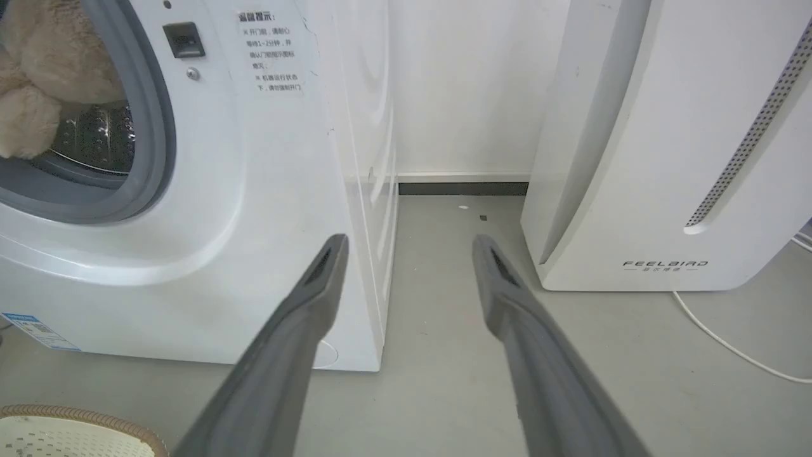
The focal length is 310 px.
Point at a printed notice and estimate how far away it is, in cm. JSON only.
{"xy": [269, 39], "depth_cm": 19.1}
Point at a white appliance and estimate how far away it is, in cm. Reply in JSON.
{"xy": [669, 202], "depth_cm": 43.7}
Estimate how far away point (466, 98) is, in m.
0.715
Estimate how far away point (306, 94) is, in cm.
21.2
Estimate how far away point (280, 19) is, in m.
0.184
